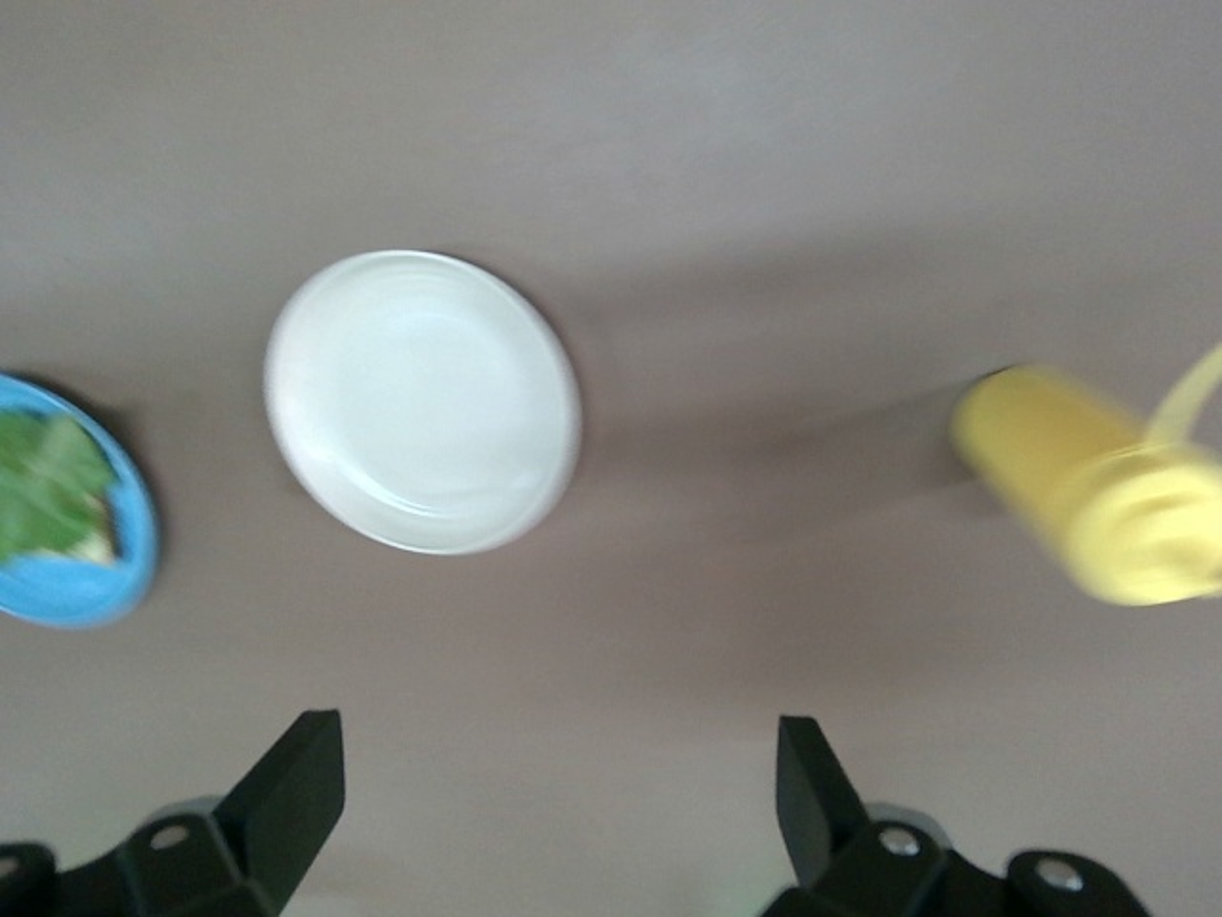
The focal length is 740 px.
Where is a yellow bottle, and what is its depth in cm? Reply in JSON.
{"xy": [1121, 501], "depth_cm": 29.1}
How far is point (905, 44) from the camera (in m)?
0.385
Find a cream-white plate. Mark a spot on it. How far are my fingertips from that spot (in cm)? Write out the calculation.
Where the fingertips would meet: pixel (567, 730), depth ≈ 16.4 cm
Cream-white plate: pixel (426, 409), depth ≈ 48.9 cm
Forward = object depth − fingertip depth = 48.9 − 16.4 = 32.5 cm
Right of the fingertips ≈ -11.4 cm
Down from the fingertips ≈ -9.4 cm
Total distance = √(forward² + right² + down²) = √(32.5² + (-11.4)² + (-9.4)²) = 35.7 cm
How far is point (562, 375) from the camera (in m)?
0.451
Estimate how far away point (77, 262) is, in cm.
48.9
